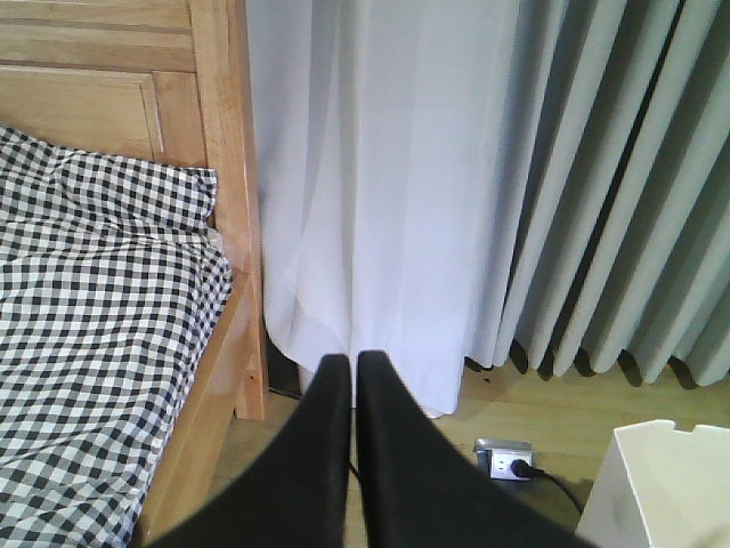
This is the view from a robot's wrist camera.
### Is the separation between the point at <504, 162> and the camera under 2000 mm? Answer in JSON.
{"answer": true}

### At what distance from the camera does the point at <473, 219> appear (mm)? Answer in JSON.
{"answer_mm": 1019}

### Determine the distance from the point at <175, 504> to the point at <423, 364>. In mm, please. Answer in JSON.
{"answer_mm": 596}

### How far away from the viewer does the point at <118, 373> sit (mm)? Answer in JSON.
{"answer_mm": 658}

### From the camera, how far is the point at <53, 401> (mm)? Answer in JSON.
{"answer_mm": 618}

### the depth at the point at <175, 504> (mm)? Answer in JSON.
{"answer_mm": 702}

